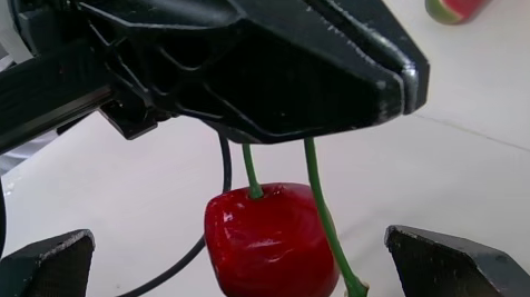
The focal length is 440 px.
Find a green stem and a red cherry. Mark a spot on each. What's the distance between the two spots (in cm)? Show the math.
Green stem: at (254, 189), depth: about 10.0 cm
Red cherry: at (274, 265), depth: about 9.0 cm
Offset in the image plane: about 1.6 cm
Depth offset = 10.0 - 9.0 = 1.0 cm
Total distance = sqrt(offset in the image plane^2 + depth offset^2) = sqrt(1.6^2 + 1.0^2) = 1.9 cm
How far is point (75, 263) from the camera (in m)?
0.090
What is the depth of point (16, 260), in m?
0.073
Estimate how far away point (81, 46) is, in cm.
10.8
